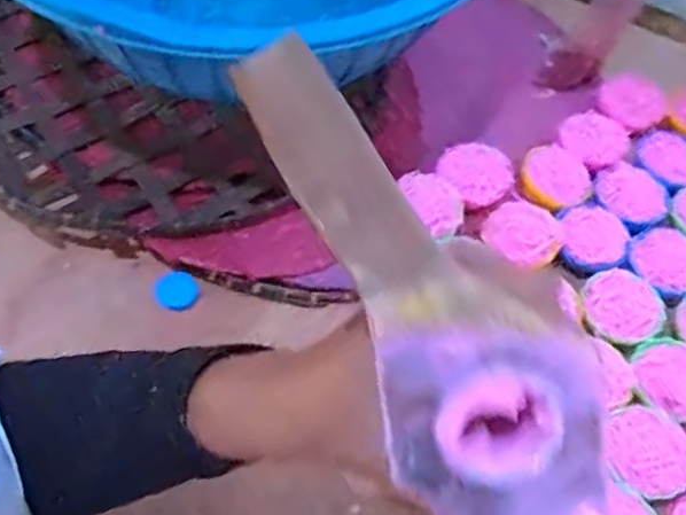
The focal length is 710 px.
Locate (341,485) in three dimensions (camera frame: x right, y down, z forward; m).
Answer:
(-0.001, 0.153, 0.483)

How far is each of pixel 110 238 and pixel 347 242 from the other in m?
0.375

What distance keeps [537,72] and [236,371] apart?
0.519 metres

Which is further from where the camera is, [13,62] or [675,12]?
[675,12]

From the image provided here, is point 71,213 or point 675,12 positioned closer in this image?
point 71,213

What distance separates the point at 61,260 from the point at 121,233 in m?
0.049

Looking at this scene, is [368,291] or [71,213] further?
[71,213]

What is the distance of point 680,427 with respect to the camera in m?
0.497

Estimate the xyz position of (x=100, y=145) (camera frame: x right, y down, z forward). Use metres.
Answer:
(-0.201, -0.093, 0.587)

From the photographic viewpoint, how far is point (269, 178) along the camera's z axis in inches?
22.84

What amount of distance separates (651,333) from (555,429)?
34.6cm

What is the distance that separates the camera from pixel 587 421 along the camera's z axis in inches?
9.08

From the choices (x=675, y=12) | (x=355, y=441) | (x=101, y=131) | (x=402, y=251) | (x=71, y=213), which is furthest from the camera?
(x=675, y=12)

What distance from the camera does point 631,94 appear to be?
657mm

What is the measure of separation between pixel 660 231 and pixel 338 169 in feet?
1.495

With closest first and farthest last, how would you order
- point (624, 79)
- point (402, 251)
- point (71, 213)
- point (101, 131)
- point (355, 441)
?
1. point (402, 251)
2. point (355, 441)
3. point (71, 213)
4. point (101, 131)
5. point (624, 79)

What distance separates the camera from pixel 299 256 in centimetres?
54.9

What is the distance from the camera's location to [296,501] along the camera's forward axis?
0.475m

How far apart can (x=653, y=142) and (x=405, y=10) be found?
29.8 cm

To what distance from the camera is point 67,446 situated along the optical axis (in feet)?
1.160

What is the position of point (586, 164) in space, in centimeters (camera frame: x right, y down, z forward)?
(20.9, -8.0, 61.5)

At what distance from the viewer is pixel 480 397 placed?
0.227 meters

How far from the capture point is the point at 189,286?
0.540 m
